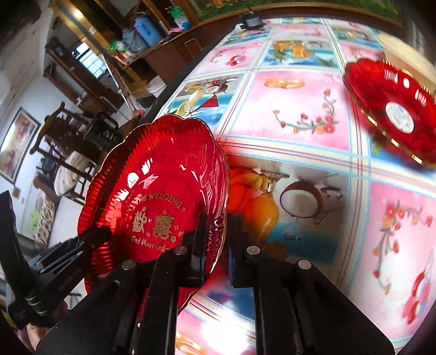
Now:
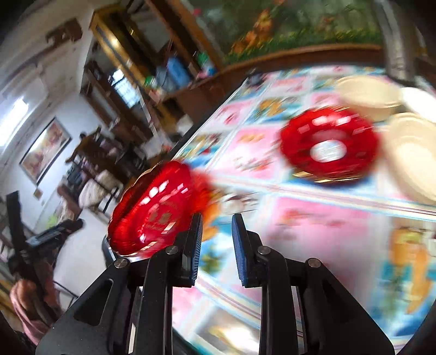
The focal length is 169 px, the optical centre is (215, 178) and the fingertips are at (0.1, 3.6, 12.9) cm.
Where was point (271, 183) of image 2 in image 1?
[353, 157]
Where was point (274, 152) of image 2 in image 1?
[334, 106]
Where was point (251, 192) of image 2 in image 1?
[326, 175]
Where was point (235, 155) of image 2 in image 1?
[268, 106]
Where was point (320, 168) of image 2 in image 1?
[403, 141]
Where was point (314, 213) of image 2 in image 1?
[415, 209]
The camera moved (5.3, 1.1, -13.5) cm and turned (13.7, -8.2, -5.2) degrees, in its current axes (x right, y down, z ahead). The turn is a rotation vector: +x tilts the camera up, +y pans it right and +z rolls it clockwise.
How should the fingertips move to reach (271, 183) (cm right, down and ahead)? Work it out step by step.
Match in image 1: (353, 157)
Lens distortion: too large to triangulate
Estimated depth ≈ 22.3 cm
Right of the camera ≈ 7.7 cm
Down from the camera ≈ 0.6 cm
From the fingertips = (right, down, depth) − fingertips = (7.7, 0.6, 22.3) − (0.1, 3.6, 12.9) = (7.6, -3.0, 9.4) cm
Would closing now pinch that exact spot? no
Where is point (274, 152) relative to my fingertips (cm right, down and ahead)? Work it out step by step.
Match in image 1: (334, 106)
Lens distortion: too large to triangulate
Estimated depth ≈ 26.0 cm
Right of the camera ≈ 9.6 cm
Down from the camera ≈ -4.3 cm
From the fingertips = (right, down, depth) − fingertips = (9.6, -4.3, 26.0) − (0.1, 3.6, 12.9) = (9.5, -7.9, 13.1) cm
Would closing now pinch that exact spot? no
